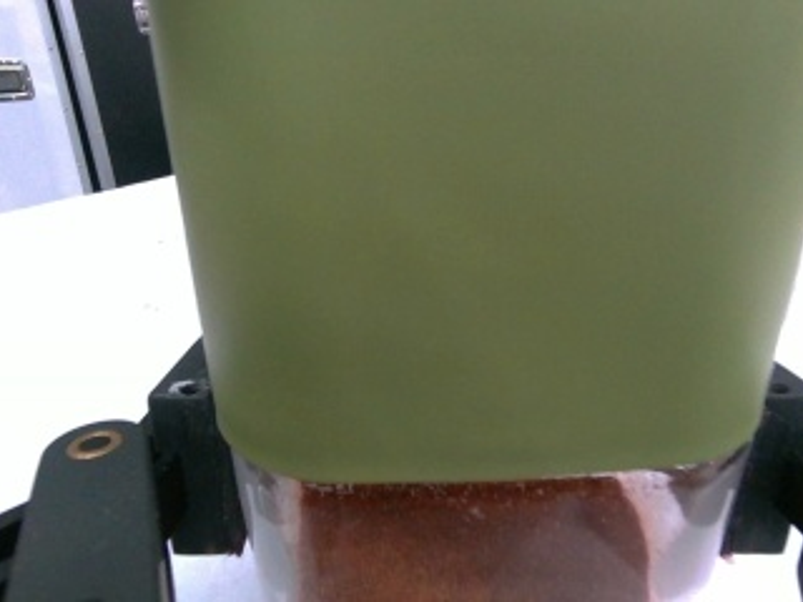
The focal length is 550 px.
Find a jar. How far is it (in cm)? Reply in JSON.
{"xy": [503, 227], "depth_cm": 3.7}
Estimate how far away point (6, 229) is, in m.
0.411
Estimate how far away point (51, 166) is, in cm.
163.3
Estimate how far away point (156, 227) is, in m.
0.406
